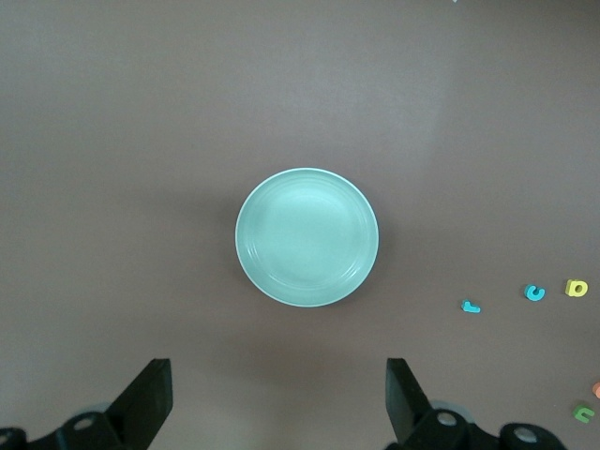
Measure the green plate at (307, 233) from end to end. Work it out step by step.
Real size ≈ 19.6 cm
Edge pixels: (257, 286), (356, 187)
Size in pixels = √((356 − 257)² + (286 − 187)²) = 140 px
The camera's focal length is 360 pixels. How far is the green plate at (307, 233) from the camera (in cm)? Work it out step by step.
Depth = focal length × real size ÷ size in pixels = 360 × 19.6 ÷ 140 = 50.4 cm
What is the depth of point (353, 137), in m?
0.493
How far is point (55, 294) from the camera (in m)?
0.564
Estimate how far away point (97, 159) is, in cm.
51.5
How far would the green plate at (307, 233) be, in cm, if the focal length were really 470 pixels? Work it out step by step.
Depth = focal length × real size ÷ size in pixels = 470 × 19.6 ÷ 140 = 65.8 cm
